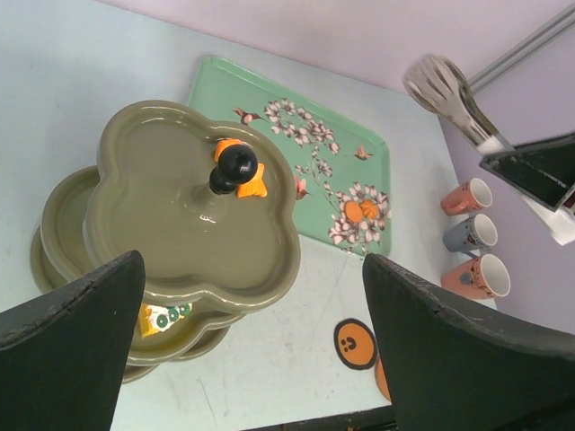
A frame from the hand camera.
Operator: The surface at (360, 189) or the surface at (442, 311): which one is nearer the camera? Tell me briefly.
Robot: It looks like the surface at (442, 311) is nearer.
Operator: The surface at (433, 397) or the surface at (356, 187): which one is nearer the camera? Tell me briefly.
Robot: It looks like the surface at (433, 397) is nearer.
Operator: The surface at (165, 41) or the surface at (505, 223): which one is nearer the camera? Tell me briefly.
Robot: It looks like the surface at (165, 41) is nearer.
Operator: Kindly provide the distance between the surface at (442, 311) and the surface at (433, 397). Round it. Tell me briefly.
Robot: 2 centimetres
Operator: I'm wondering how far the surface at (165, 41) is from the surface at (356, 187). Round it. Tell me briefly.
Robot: It comes to 46 centimetres.
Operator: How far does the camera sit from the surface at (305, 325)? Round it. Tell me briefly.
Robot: It's 63 centimetres away.
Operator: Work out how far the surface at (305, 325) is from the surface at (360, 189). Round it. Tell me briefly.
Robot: About 31 centimetres apart.
